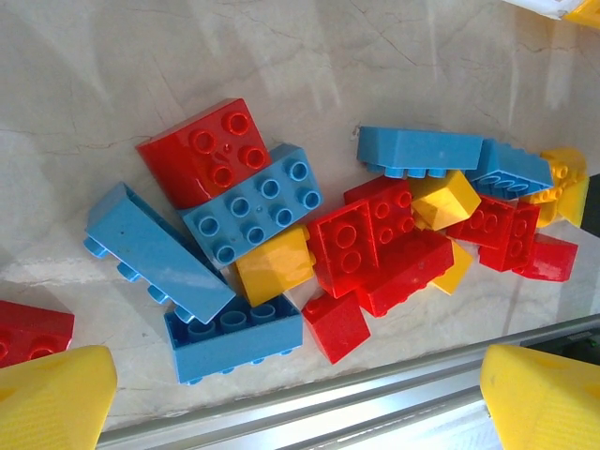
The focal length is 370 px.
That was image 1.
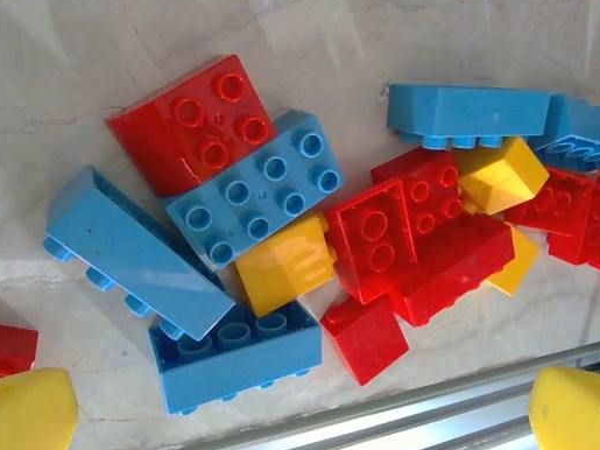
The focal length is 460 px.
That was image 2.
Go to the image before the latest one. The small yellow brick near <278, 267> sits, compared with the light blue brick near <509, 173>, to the left in the photo.
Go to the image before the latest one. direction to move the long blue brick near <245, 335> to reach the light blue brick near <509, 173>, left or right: right
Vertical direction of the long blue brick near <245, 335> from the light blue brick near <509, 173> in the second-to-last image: down
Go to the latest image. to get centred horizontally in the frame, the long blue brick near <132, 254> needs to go right.
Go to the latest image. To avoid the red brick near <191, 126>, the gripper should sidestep right.
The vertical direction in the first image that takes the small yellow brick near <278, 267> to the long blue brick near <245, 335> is down.
